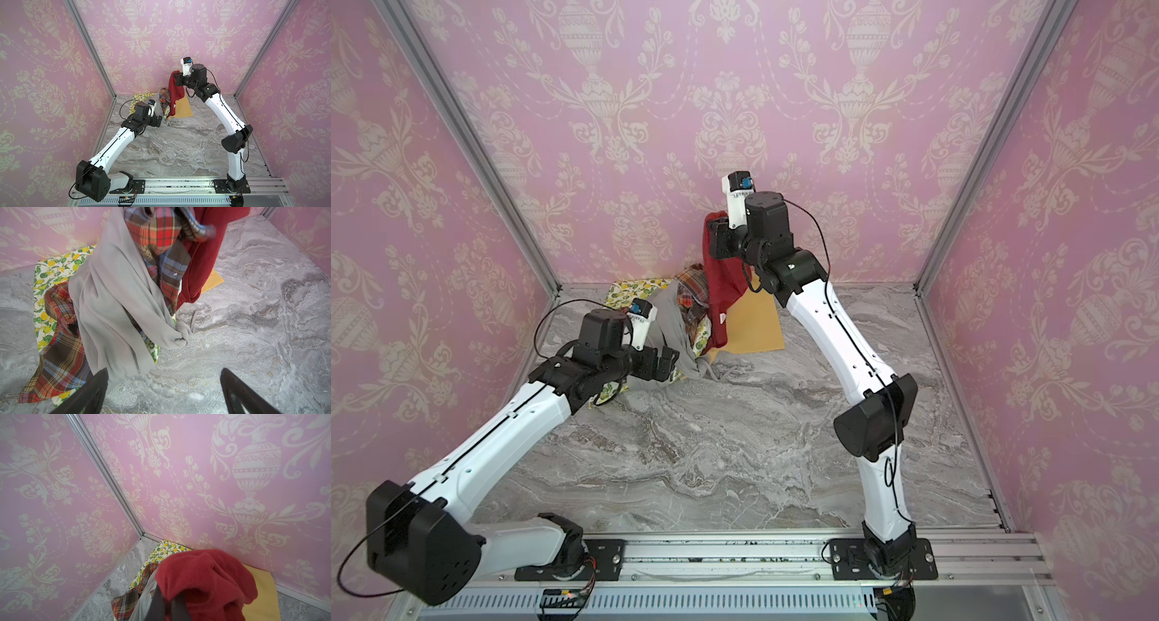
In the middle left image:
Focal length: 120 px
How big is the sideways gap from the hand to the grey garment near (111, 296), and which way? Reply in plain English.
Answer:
The horizontal offset in the image from the tool tip to the grey garment near (111, 296) is 0.081 meters left.
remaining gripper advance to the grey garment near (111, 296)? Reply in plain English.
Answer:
For the fingertips to be even with the grey garment near (111, 296), the arm must advance 0.110 meters.
